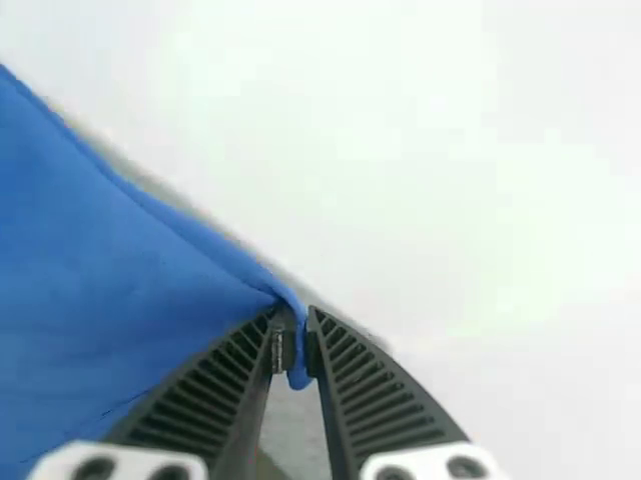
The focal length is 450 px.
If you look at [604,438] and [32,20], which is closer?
[32,20]

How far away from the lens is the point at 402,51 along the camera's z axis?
1.305 feet

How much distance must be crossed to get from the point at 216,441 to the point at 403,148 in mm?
414

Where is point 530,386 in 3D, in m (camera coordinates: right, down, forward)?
(0.254, 0.186, 0.578)

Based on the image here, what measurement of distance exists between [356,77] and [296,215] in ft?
0.623

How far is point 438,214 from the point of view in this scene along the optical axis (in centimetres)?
51.0

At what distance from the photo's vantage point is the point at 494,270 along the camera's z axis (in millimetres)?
528

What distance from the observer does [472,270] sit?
537 mm

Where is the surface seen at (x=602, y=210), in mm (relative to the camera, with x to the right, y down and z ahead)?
(268, -30, 448)

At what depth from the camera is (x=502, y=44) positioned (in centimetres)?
37.5

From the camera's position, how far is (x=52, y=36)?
44.7 cm

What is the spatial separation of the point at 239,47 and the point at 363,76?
121 mm

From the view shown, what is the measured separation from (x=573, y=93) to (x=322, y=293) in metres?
0.376

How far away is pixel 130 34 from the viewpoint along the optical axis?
443 mm

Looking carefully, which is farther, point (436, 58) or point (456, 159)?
point (456, 159)

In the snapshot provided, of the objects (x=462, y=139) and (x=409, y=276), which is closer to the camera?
(x=462, y=139)

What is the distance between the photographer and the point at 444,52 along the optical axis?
1.281 feet

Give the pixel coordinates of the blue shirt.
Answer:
(111, 331)
